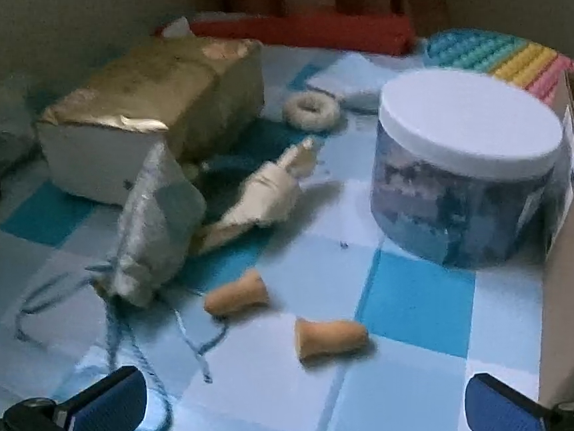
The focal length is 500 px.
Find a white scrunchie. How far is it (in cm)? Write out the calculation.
Location: (308, 110)
Endpoints: (283, 111), (340, 111)
Apparent span = 340 − 283 = 57 px
True span ≈ 4.0 cm
Distance from the camera = focal length × true span / apparent span = 500 × 4.0 / 57 = 35.1 cm
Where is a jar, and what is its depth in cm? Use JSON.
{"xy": [467, 146], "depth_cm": 20.6}
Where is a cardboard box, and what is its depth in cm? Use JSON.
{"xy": [189, 95], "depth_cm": 25.0}
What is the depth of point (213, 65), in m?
0.278
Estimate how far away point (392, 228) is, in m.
0.258
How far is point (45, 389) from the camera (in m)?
0.186
